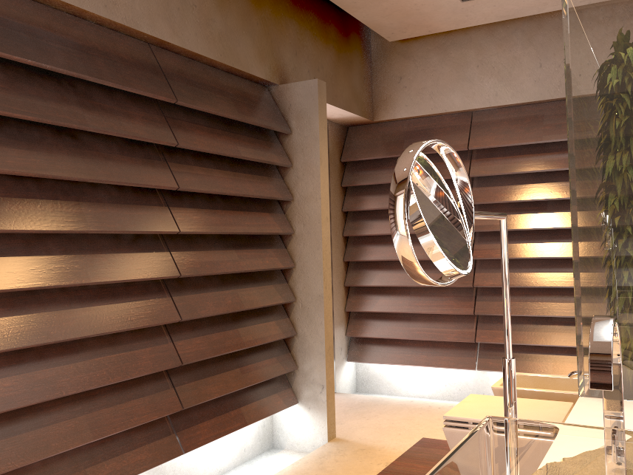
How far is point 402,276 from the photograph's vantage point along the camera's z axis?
478 cm

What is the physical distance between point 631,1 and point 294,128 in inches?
83.0

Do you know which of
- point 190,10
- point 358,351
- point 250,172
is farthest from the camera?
point 358,351

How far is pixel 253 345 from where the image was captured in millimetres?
3296

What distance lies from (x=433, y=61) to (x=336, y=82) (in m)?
0.81

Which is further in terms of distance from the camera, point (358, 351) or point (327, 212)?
point (358, 351)

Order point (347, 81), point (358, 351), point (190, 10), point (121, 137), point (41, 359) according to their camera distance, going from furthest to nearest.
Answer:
point (358, 351) > point (347, 81) > point (190, 10) > point (121, 137) > point (41, 359)

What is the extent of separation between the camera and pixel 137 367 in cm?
260

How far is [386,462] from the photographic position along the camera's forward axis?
3.25 m

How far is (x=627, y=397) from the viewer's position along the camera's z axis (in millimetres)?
1865

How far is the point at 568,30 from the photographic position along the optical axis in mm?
1934

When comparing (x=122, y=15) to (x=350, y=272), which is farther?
(x=350, y=272)

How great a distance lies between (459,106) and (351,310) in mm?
1680

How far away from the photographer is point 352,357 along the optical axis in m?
4.95

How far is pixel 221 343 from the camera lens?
3.10 meters

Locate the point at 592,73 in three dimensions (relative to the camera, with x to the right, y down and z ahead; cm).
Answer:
(80, -48, 190)

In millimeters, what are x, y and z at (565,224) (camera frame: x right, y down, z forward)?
(1601, -86, 4226)

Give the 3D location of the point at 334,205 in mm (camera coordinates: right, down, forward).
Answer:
(132, -237, 4879)

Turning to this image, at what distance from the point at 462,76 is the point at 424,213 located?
4.11 metres

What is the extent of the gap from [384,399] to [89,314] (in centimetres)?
264

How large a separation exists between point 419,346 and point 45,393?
305 cm

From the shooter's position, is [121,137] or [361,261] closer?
[121,137]

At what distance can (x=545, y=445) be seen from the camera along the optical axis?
93 cm
